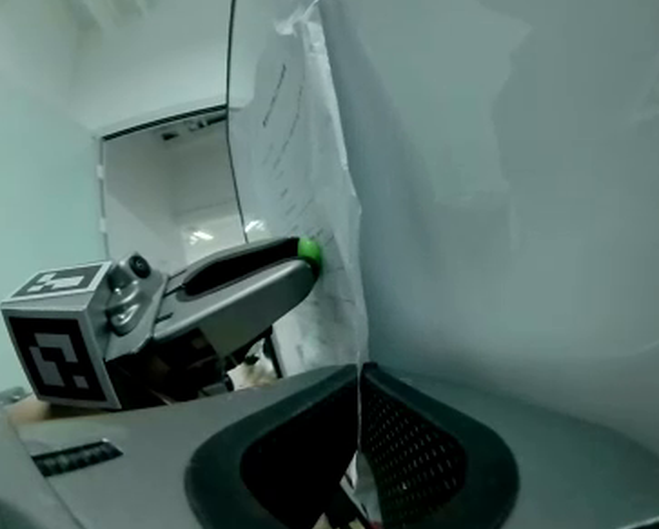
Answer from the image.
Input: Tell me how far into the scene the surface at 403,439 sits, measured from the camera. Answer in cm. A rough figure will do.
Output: The camera sees the surface at 403,439 at a depth of 8 cm.
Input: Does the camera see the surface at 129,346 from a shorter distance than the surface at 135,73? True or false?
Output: True
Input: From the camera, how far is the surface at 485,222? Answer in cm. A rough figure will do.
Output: The surface at 485,222 sits 7 cm from the camera.
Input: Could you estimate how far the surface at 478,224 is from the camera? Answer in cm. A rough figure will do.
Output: Along the camera's viewing axis, the surface at 478,224 is 7 cm out.
